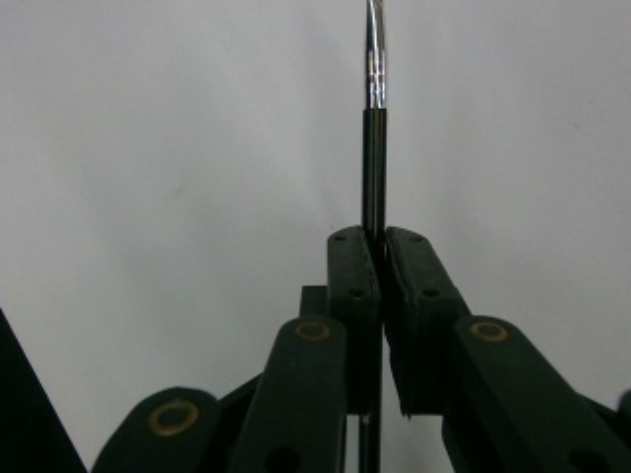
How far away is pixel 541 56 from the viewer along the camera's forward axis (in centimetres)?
13.8

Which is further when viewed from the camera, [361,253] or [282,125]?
[282,125]

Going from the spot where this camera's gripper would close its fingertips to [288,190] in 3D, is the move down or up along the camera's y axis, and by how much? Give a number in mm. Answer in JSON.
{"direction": "up", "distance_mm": 22}

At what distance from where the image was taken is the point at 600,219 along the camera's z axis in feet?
0.44

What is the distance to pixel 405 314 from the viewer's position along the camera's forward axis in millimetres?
76

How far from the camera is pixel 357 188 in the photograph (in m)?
0.14

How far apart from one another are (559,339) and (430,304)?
0.09 meters

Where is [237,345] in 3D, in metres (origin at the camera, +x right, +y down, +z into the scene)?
(-0.025, 0.036, 0.142)

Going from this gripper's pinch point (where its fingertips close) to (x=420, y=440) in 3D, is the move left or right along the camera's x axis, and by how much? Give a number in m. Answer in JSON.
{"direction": "right", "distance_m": 0.018}

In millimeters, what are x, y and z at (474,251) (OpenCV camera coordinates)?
(52, 5, 137)

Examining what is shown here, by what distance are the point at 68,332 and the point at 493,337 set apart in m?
0.14

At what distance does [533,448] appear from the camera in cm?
4.5

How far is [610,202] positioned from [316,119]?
100 millimetres

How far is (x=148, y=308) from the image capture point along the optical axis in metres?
0.15

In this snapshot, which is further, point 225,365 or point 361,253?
point 225,365

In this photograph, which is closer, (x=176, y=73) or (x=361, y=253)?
(x=361, y=253)

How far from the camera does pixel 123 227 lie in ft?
0.49

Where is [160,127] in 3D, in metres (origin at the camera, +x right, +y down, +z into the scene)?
(-0.053, -0.038, 0.149)

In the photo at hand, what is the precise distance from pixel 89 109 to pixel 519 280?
0.513ft

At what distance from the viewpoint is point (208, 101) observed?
14.8cm

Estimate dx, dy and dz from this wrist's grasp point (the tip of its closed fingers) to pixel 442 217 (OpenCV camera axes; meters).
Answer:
(0.027, -0.013, 0.027)

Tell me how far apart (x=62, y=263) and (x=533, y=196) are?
159 millimetres

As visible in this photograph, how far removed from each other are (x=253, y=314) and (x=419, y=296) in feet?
0.27

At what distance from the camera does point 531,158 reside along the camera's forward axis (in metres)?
0.14

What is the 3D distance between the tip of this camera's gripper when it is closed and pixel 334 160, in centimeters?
4.5
